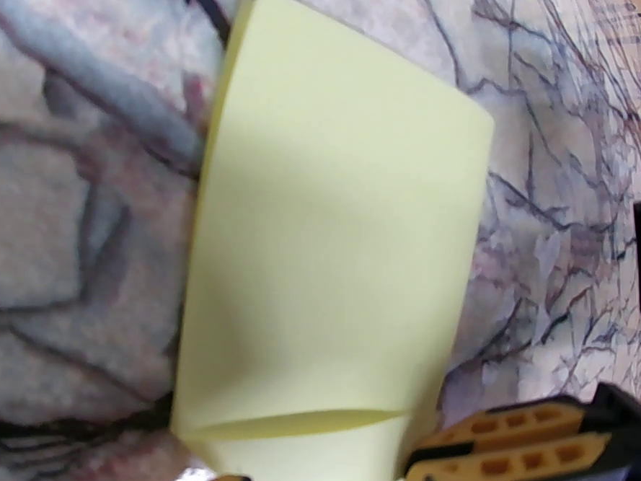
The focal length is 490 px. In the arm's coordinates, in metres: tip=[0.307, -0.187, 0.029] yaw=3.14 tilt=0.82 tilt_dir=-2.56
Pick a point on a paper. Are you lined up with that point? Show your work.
Paper: at (341, 192)
Spot straight below the gripper: (250, 444)
Gap right in the image ≈ 0.028 m
Gap up in the image ≈ 0.060 m
Image right, in the arm's axes = (cos(yaw), sin(yaw)) = (cos(3.14), sin(3.14)) = (-1.000, 0.002)
Image up, in the arm's axes = (-sin(yaw), cos(yaw)) = (-0.002, -1.000)
Move = gap right × image right + gap up × image up = 0.028 × (-1.000, 0.002) + 0.060 × (-0.002, -1.000) = (-0.028, -0.060) m
Goal = tip + move = (0.307, -0.187) + (-0.028, -0.060) = (0.279, -0.247) m
Length of the move = √((-0.028)² + (-0.060)²) = 0.066 m
Lined up (within 0.02 m)? 0.066 ≥ 0.02, so no
